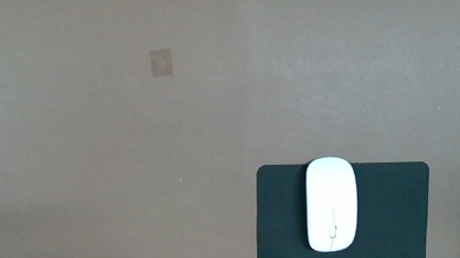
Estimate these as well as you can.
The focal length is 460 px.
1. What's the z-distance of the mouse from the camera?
52.7 centimeters.
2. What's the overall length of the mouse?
11.1 centimeters.
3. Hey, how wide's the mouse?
5.8 centimeters.
